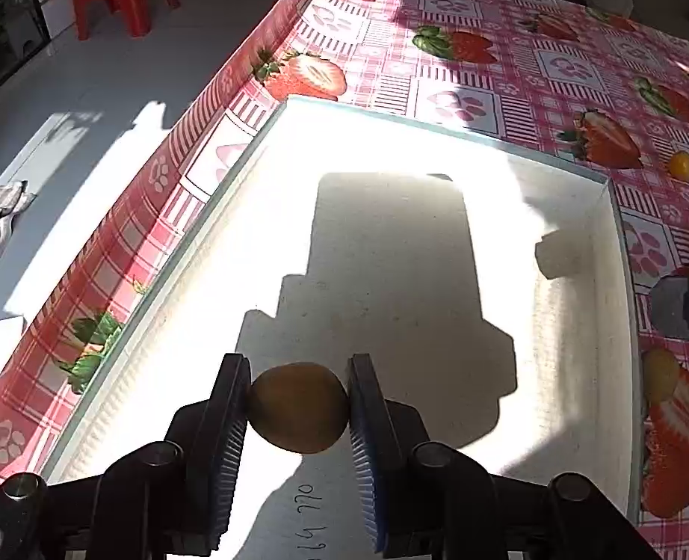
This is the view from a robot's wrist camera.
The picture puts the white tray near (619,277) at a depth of 20 centimetres.
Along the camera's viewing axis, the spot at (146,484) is 7 centimetres out.
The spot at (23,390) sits 14 centimetres from the camera.
